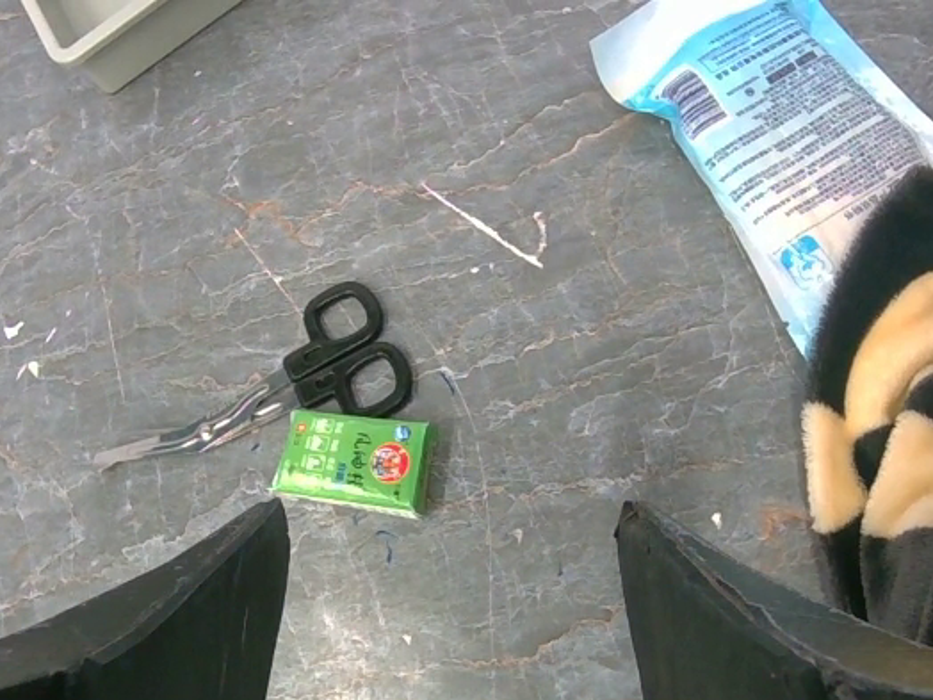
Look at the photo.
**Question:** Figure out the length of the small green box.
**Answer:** around 57 mm

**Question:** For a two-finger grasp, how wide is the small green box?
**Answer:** around 33 mm

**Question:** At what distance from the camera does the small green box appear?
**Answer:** around 293 mm

